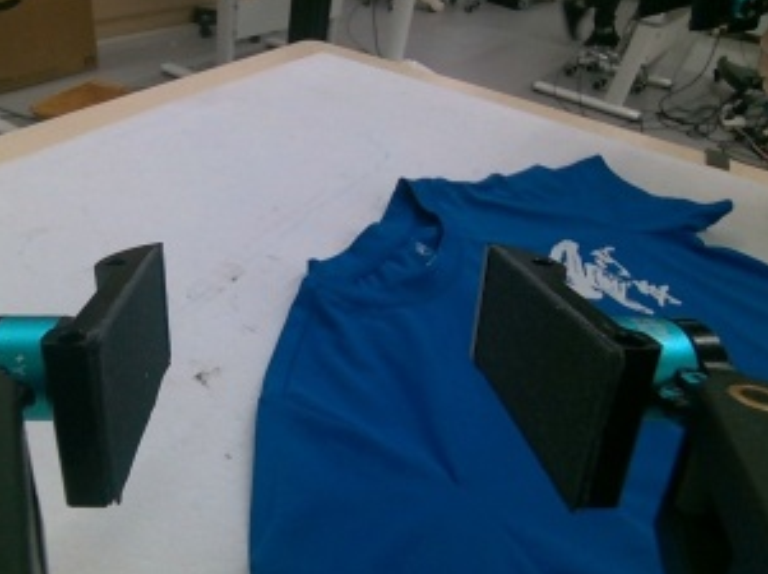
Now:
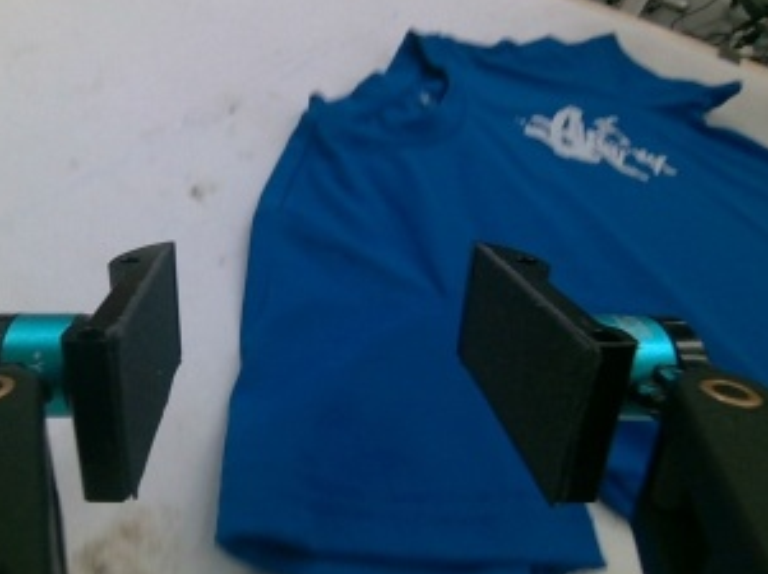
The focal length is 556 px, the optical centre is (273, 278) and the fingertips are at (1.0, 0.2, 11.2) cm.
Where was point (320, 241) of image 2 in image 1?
[326, 424]
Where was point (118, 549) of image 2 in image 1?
out of view
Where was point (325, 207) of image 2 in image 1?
[329, 383]
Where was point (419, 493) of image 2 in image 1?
out of view
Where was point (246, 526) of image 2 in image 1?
out of view
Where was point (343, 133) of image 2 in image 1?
[342, 297]
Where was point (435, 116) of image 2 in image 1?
[432, 267]
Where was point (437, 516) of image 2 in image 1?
out of view
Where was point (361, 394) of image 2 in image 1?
out of view
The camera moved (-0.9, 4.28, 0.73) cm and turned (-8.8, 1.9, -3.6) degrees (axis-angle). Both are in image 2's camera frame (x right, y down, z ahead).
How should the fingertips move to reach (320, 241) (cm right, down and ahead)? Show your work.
Match in image 1: (326, 424)
Lens distortion: small
Corrected for the turn = (326, 424) rotated by (8.8, -1.9, 3.6) degrees = (300, 338)
Parallax in y = 338 − 241 = 97 px
Pixels from centre = 338 − 278 = 60 px
Depth = (focal length × move down − pixels from centre × move ahead) / parallax = (556 × 4.28 − 60 × 0.73) / 97 = (2379.68 − 43.8) / 97 = 2335.88 / 97 = 24.1 cm
Right of the camera = (x − centre x) × depth / focal length = (320 − 273) × 24.1 / 556 = 2.0 cm
Down from the camera = (y − centre y) × depth / focal length = (241 − 278) × 24.1 / 556 = -1.6 cm
From the fingertips = (right, down, depth) − fingertips = (2.0, -1.6, 24.1) − (1.0, 0.2, 11.2) = (1.0, -1.8, 12.9) cm
Between the fingers? no
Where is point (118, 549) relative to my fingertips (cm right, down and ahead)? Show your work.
Match in image 1: out of view, so can't triangulate
Estimated depth ≈ 15.0 cm
Right of the camera = (x − centre x) × depth / focal length = (118 − 273) × 15.0 / 556 = -4.2 cm
Down from the camera = (y − centre y) × depth / focal length = (549 − 278) × 15.0 / 556 = 7.3 cm
From the fingertips = (right, down, depth) − fingertips = (-4.2, 7.3, 15.0) − (1.0, 0.2, 11.2) = (-5.2, 7.1, 3.8) cm
Between the fingers? no
